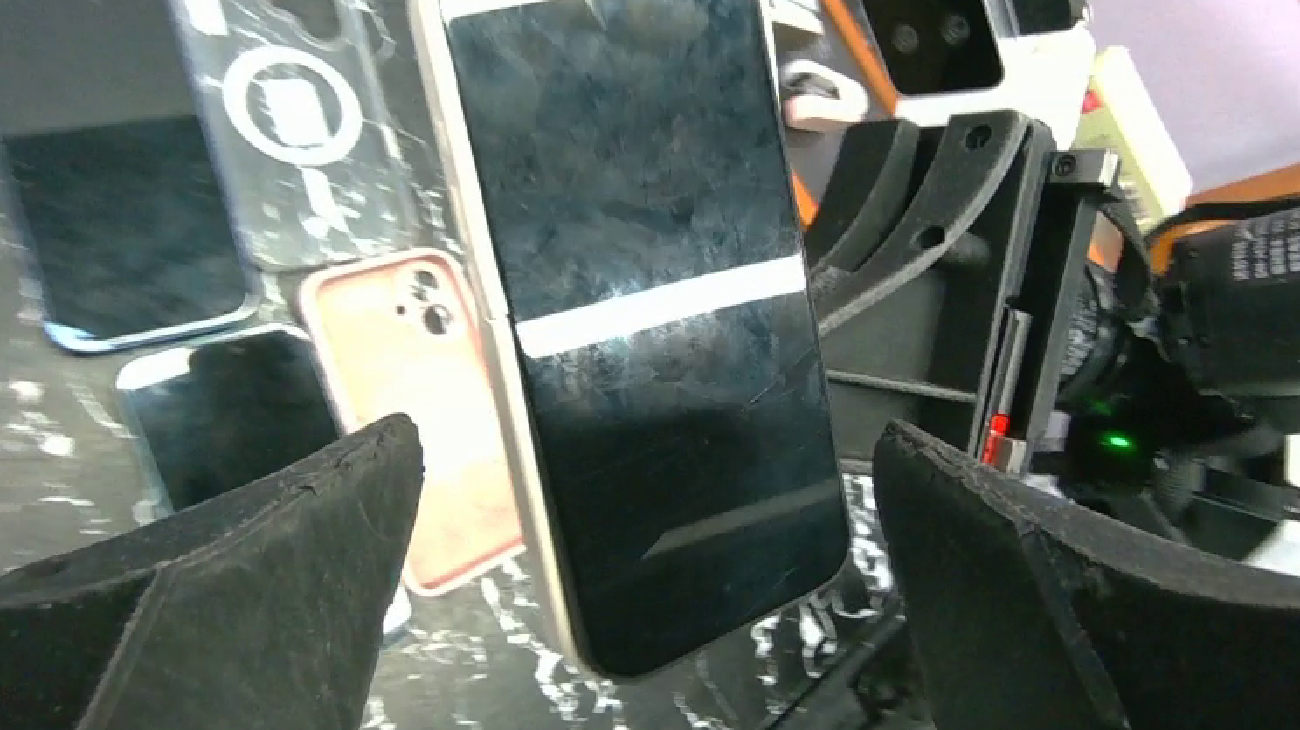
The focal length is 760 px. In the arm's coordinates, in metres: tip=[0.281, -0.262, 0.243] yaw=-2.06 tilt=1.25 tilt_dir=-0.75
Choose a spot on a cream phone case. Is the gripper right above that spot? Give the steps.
Cream phone case: pixel (493, 268)
Where the gripper would land: (645, 434)
Offset right in the picture ~ -0.036 m
Offset up in the picture ~ 0.025 m
Picture right, in the arm's axes = (cos(yaw), sin(yaw)) = (cos(-2.06), sin(-2.06)) = (-0.470, -0.883)
Picture up, in the arm's axes = (-sin(yaw), cos(yaw)) = (0.883, -0.470)
Move = offset right * picture right + offset up * picture up = -0.036 * (-0.470, -0.883) + 0.025 * (0.883, -0.470) = (0.039, 0.020) m
Target = tip + move = (0.281, -0.262) + (0.039, 0.020) = (0.320, -0.242) m
Length of the move = sqrt(0.039**2 + 0.020**2) = 0.044 m
Lined up (within 0.02 m)? 0.044 >= 0.02, so no
